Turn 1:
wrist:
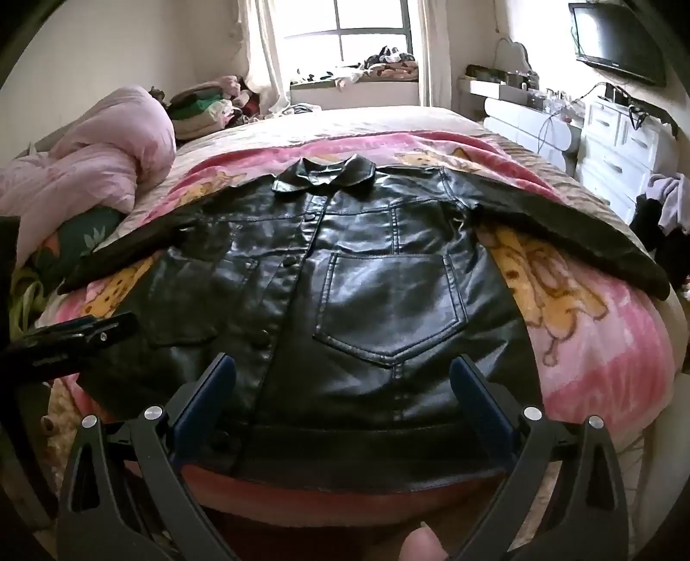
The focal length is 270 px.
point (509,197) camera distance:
13.3 in
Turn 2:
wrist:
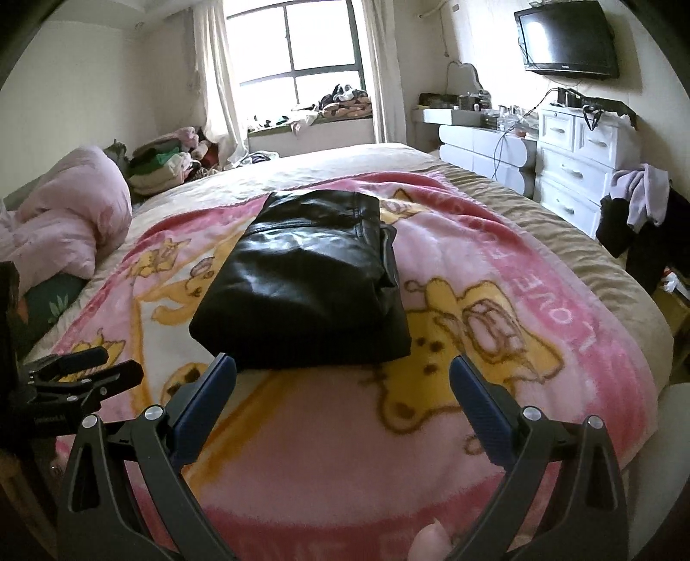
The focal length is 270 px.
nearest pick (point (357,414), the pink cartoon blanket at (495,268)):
Point (357,414)
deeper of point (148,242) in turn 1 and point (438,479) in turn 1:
Point (148,242) in turn 1
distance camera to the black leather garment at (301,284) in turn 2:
9.0 in
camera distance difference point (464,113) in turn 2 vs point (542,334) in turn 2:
57.9 in
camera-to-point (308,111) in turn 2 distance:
98.0 in
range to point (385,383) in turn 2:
8.8 in
